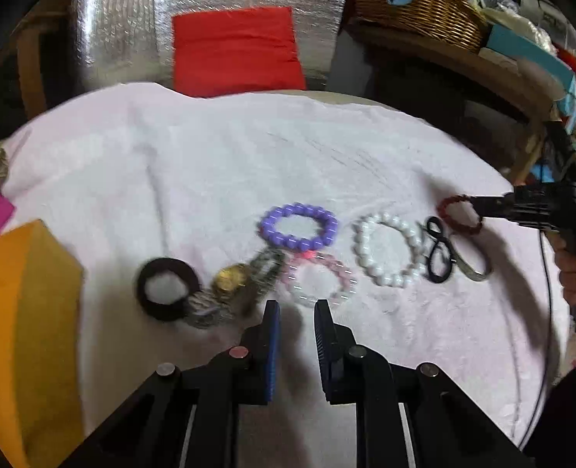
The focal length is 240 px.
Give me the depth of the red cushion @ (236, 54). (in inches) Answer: 21.8
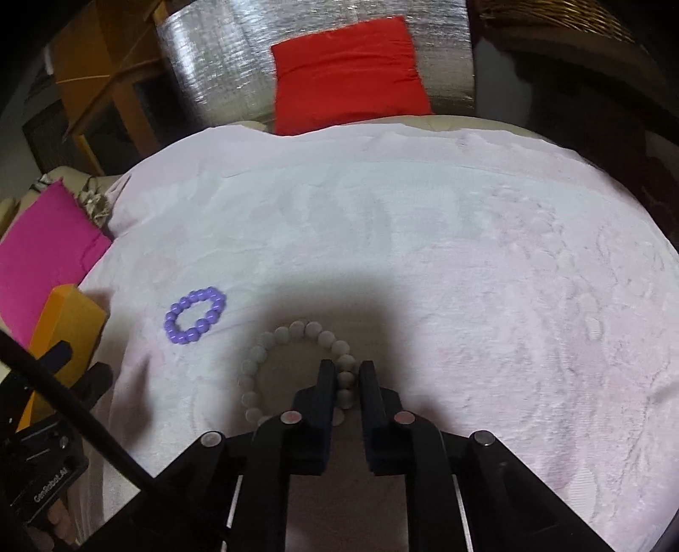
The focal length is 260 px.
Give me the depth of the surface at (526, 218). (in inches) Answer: 6.9
